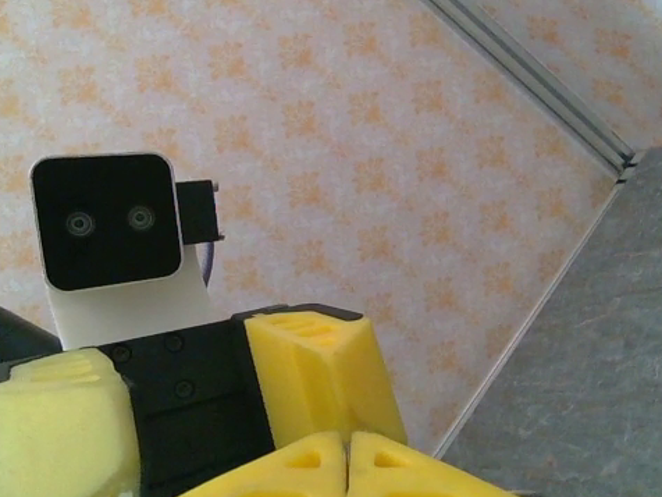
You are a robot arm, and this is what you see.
Does pixel <125, 340> fall at a range of less than 9 cm from the camera? (yes/no)
Answer:
no
I'd like the distance from the camera to pixel <43, 305>. No need to be exact.
Answer:
about 70 cm
What's farther from the viewpoint: pixel <278, 199> or pixel <244, 492>?
Answer:
pixel <278, 199>
Distance, pixel <43, 305> to pixel <125, 340>? No need to be exact.
Answer:
about 62 cm
Please estimate how far pixel <167, 11> lies from pixel <244, 492>. No need to be exact.
Answer:
about 75 cm
